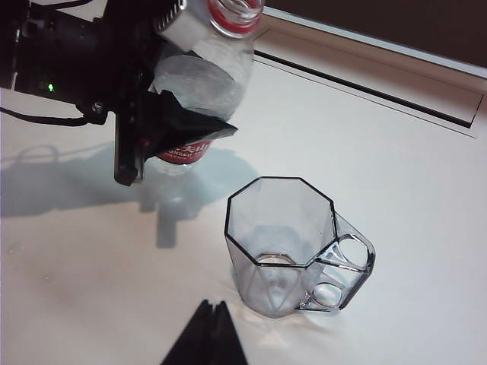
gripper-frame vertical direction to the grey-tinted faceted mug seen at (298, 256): down
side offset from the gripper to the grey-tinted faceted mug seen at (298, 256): 2 inches to the right
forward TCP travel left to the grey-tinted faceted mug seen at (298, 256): 7 inches
